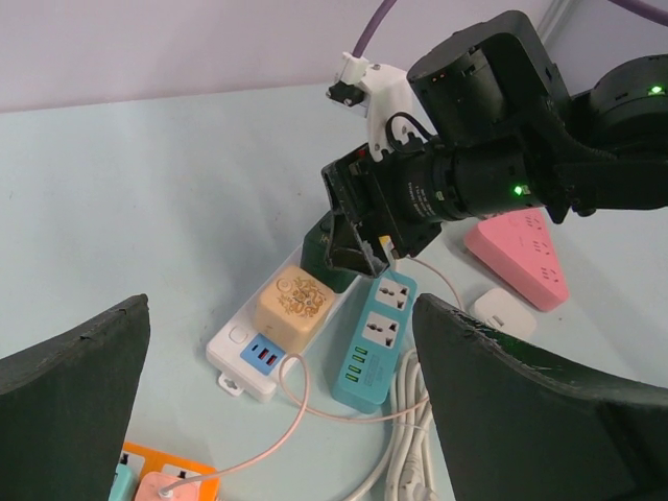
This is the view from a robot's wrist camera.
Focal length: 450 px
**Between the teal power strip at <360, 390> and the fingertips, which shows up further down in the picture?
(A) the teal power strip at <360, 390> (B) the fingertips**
(A) the teal power strip at <360, 390>

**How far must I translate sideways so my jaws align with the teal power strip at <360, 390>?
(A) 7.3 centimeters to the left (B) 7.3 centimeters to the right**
(B) 7.3 centimeters to the right

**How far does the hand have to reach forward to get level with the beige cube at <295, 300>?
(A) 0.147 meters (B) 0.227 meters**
(A) 0.147 meters

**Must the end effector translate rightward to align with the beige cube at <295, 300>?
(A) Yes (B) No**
(A) Yes

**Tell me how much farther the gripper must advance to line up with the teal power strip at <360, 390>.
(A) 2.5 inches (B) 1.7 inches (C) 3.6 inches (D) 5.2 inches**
(C) 3.6 inches

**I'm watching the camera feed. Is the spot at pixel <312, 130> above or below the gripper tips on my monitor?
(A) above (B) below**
(A) above

